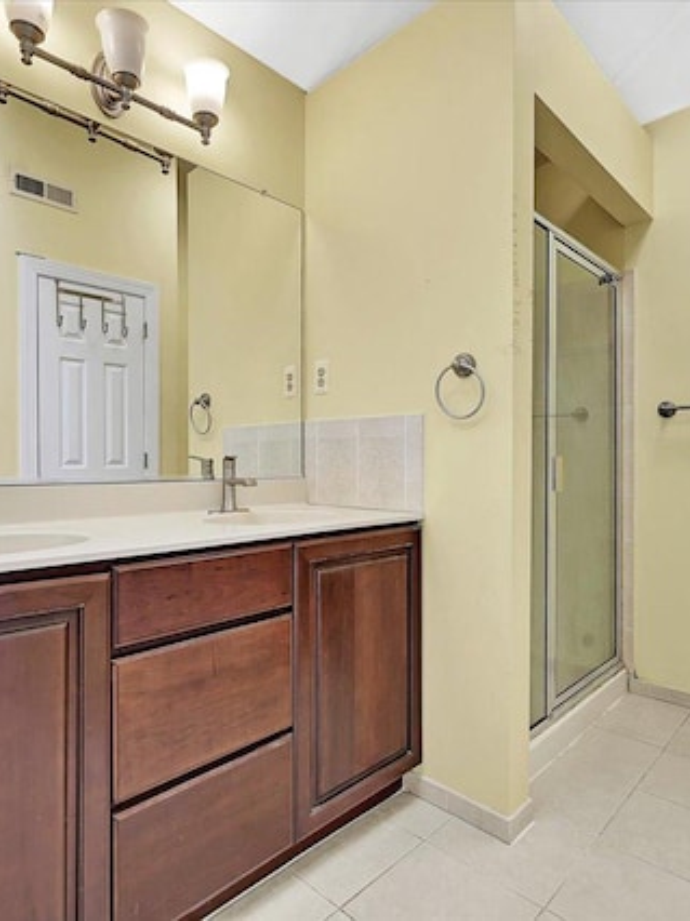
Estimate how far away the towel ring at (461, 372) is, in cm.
161.5
